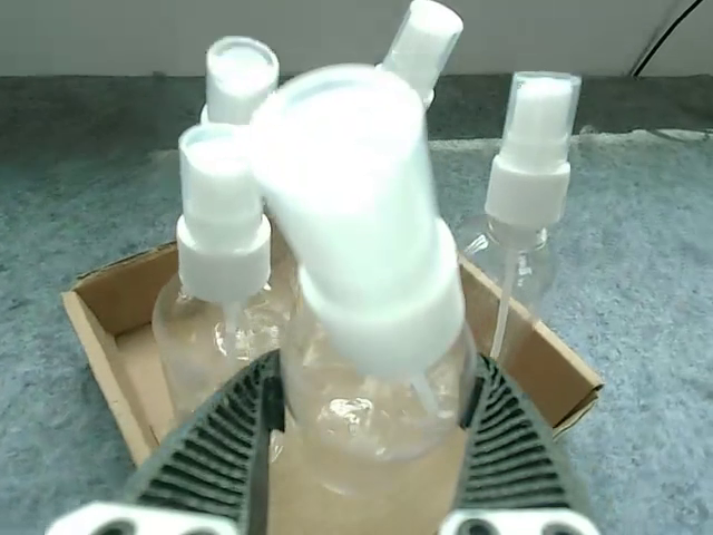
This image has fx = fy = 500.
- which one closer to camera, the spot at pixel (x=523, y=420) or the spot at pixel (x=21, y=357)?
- The spot at pixel (x=523, y=420)
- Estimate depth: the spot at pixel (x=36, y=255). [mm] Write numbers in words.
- Two hundred sixty millimetres
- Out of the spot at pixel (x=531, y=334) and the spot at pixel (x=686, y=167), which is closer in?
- The spot at pixel (x=531, y=334)
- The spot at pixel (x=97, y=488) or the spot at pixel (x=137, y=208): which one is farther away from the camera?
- The spot at pixel (x=137, y=208)
